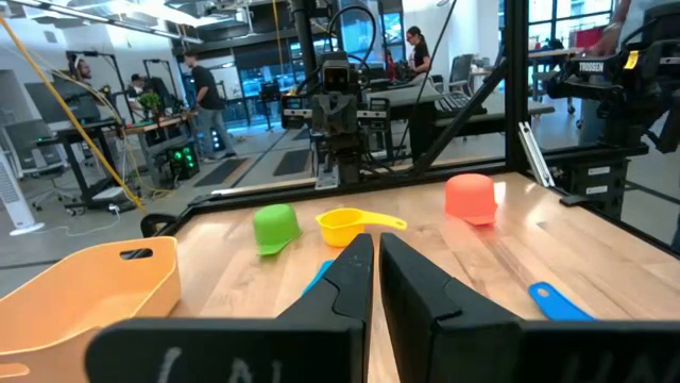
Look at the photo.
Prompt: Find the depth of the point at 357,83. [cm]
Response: 60.6 cm.

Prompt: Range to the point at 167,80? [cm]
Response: 508.4 cm.

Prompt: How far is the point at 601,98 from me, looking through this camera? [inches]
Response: 29.2 in.

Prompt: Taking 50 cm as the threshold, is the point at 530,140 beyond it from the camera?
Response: Yes.

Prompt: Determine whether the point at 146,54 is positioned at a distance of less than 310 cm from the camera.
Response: No.

